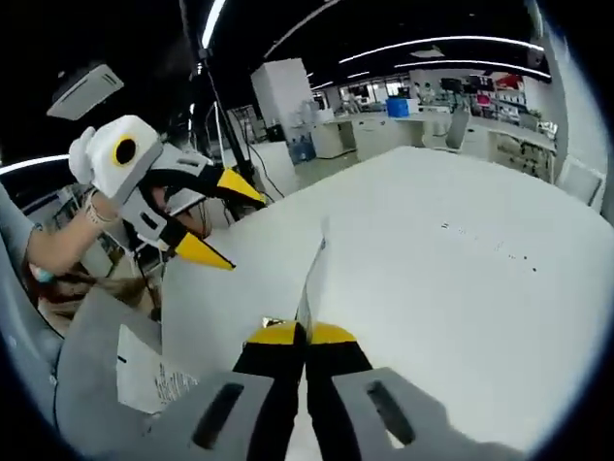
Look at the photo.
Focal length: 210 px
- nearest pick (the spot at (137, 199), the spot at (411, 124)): the spot at (137, 199)
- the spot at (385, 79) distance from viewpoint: 4.06 m
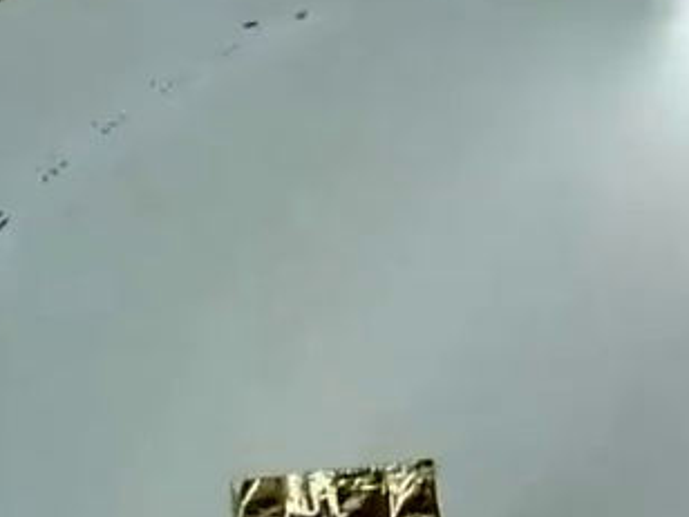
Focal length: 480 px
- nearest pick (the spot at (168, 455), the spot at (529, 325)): the spot at (168, 455)
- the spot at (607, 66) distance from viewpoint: 0.27 m
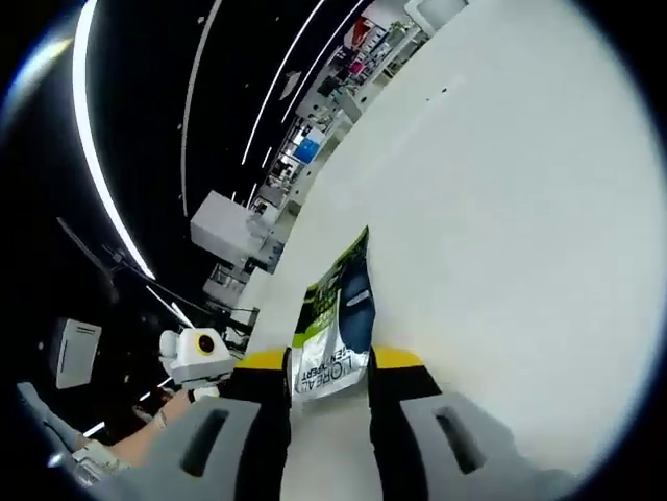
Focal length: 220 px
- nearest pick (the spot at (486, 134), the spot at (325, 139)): the spot at (486, 134)
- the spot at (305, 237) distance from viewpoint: 0.51 m
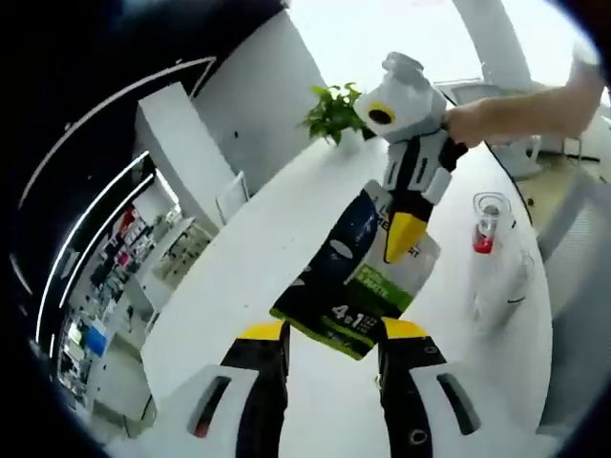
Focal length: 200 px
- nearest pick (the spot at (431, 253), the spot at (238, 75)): the spot at (431, 253)
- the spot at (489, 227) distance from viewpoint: 0.14 m
